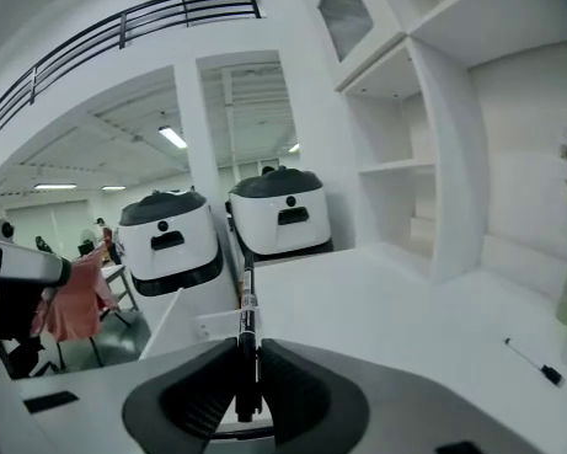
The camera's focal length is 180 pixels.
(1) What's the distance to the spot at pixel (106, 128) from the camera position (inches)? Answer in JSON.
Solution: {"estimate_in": 75.7}
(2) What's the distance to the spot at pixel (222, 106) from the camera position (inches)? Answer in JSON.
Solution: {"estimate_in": 106.6}
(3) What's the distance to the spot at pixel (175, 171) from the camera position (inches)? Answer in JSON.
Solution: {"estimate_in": 147.2}
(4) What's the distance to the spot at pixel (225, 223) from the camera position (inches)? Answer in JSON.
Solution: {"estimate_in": 62.5}
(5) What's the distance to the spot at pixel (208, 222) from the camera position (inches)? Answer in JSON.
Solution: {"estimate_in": 38.7}
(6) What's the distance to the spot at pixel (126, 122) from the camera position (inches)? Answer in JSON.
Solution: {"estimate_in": 83.8}
